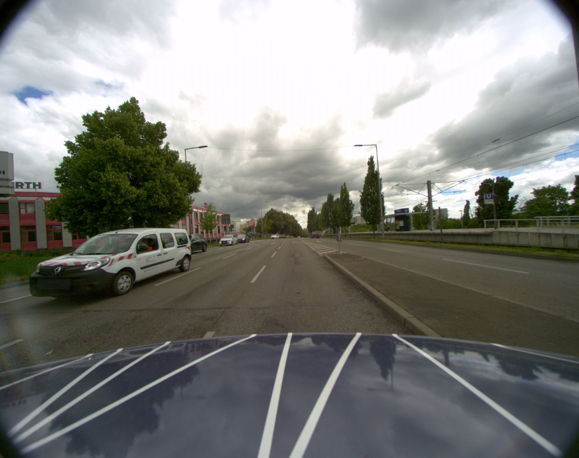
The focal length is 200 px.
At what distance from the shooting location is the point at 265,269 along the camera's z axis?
8946 millimetres

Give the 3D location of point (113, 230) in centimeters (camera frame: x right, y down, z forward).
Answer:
(-1461, -9, 1679)

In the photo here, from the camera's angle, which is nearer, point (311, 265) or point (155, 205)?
point (311, 265)

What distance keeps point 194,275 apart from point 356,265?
6.64m

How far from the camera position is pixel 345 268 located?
25.8 feet

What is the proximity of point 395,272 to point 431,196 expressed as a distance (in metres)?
24.2

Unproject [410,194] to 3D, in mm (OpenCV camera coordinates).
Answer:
(15131, -4671, 25652)

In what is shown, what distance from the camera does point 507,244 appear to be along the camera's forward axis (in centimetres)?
1572

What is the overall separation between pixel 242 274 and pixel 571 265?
12274mm

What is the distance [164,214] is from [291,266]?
46.9 ft

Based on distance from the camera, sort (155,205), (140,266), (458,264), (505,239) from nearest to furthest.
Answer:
(140,266) < (458,264) < (155,205) < (505,239)

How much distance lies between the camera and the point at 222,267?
997 cm

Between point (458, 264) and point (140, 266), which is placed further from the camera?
point (458, 264)

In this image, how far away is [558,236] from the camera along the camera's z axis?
1281cm

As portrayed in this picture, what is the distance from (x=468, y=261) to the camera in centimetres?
913

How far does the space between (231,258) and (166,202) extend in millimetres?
6477

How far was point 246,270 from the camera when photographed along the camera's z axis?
8898mm

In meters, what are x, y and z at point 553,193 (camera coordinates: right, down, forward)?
(70.11, -10.01, 54.23)

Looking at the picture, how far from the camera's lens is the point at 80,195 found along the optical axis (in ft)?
42.1

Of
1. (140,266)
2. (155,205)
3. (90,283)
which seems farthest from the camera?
(155,205)

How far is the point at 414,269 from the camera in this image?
792 cm

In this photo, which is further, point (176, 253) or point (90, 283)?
point (176, 253)

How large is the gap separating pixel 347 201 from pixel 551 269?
1175 inches
